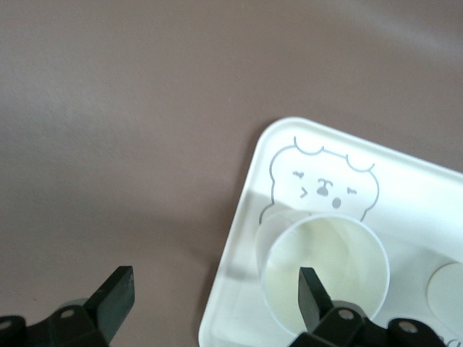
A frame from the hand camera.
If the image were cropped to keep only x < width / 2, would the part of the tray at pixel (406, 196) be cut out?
yes
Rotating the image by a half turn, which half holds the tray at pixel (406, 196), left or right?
left
